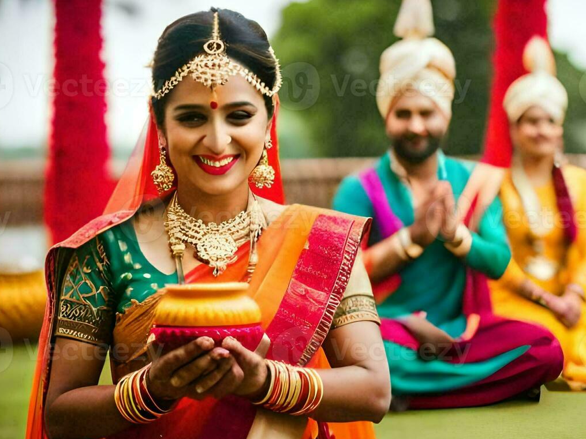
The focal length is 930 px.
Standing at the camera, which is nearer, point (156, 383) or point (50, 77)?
point (156, 383)

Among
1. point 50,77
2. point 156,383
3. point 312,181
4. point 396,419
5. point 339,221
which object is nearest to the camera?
point 156,383

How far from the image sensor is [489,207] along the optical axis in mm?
4966

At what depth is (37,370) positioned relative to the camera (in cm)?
219

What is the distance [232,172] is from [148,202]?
0.27 metres

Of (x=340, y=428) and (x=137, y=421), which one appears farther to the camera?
(x=340, y=428)

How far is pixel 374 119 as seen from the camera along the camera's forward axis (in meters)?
10.3

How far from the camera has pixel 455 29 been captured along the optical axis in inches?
413

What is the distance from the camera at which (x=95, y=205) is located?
652 cm

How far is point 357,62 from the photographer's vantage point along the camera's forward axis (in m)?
10.3

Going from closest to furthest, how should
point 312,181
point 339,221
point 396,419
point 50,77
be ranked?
point 339,221 < point 396,419 < point 50,77 < point 312,181

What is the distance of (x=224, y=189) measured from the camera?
2058mm

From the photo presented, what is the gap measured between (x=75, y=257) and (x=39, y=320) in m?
4.45

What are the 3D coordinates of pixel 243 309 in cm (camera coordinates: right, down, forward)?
(-9, 17, 175)

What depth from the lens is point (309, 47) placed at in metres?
10.3

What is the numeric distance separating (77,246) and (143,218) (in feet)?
0.62

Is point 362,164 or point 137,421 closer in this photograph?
point 137,421

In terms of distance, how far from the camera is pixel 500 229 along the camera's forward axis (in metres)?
4.92

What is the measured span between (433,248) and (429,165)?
459 millimetres

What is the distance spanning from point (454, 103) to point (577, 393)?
19.1 feet

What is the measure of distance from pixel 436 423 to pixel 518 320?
79 centimetres

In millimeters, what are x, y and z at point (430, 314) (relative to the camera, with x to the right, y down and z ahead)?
(729, 506, 4905)

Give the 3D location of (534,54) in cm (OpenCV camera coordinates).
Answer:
(145, -99, 553)
